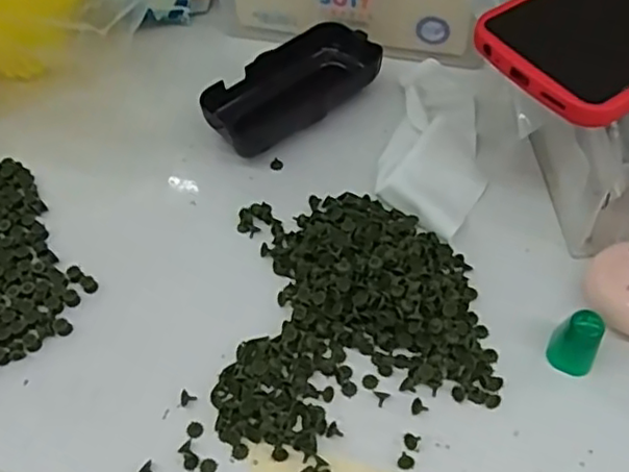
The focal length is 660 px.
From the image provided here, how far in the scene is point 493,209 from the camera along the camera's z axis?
0.355 metres

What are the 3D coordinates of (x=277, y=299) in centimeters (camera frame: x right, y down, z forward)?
(-1.8, 3.1, 32.7)

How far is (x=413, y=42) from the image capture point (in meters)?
0.422

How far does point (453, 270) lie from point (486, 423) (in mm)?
78

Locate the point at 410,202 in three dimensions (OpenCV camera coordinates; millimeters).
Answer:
(51, -18, 351)

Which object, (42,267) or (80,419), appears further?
(42,267)

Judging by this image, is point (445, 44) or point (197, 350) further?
point (445, 44)

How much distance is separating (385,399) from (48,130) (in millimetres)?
260

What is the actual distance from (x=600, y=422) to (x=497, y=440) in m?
0.045

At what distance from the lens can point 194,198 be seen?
37.1 cm

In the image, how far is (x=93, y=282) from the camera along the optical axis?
0.335 metres

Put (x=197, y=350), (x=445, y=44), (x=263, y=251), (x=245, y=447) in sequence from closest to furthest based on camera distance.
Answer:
(x=245, y=447), (x=197, y=350), (x=263, y=251), (x=445, y=44)

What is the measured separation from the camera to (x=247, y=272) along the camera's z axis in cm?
33.8

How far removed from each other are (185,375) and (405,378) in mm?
101

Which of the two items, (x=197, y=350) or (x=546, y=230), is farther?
(x=546, y=230)

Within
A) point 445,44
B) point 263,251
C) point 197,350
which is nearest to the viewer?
point 197,350

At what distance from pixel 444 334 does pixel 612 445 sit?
0.083 m

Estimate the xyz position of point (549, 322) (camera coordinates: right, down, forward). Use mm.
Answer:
(113, 42, 318)

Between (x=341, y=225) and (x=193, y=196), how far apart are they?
0.293ft

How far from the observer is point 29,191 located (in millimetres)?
373

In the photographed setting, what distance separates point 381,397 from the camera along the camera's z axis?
0.296m

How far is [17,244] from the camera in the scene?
347 mm

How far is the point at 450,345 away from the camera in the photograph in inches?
11.83
